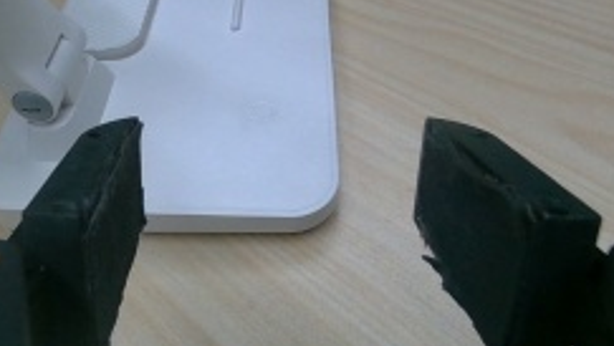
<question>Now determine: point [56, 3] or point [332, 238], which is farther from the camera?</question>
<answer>point [56, 3]</answer>
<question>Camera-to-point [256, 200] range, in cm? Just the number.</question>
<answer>17.0</answer>
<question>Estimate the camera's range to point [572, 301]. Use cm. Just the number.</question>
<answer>7.6</answer>
